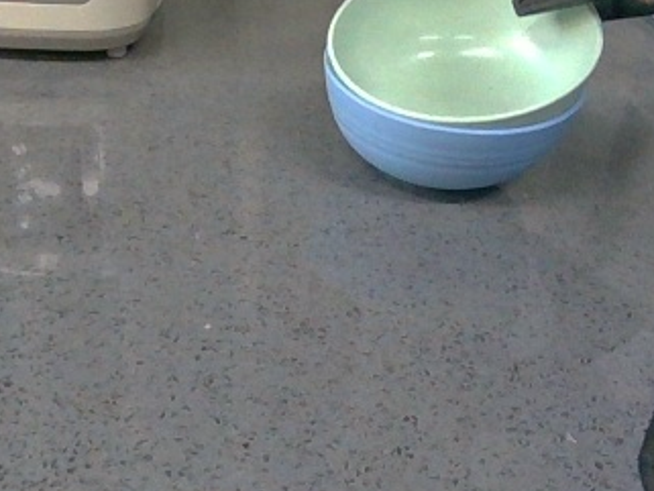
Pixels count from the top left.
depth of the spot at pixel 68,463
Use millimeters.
250
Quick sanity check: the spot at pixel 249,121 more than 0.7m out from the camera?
No.
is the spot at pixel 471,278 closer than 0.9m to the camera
Yes.
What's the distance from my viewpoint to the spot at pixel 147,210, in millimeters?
395
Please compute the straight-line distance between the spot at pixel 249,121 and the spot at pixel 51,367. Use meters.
0.25
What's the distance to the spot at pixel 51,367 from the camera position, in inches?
11
